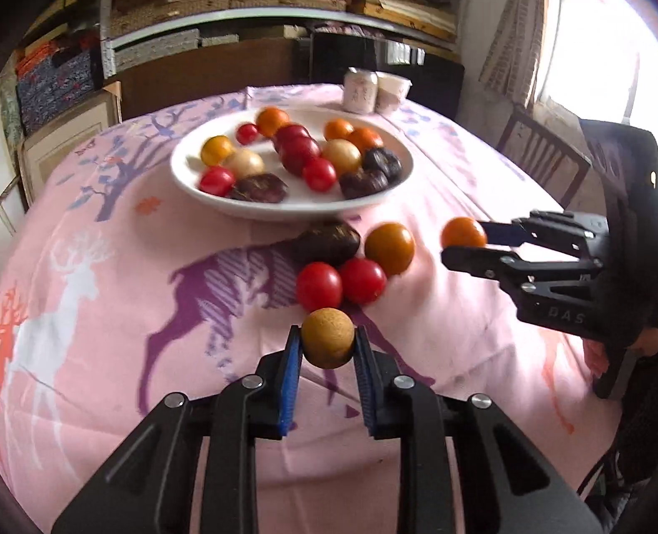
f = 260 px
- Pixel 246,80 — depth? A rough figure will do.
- around 87 centimetres
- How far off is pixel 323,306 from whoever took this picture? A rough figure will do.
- around 14 centimetres
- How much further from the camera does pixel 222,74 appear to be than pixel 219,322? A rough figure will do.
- around 66 centimetres
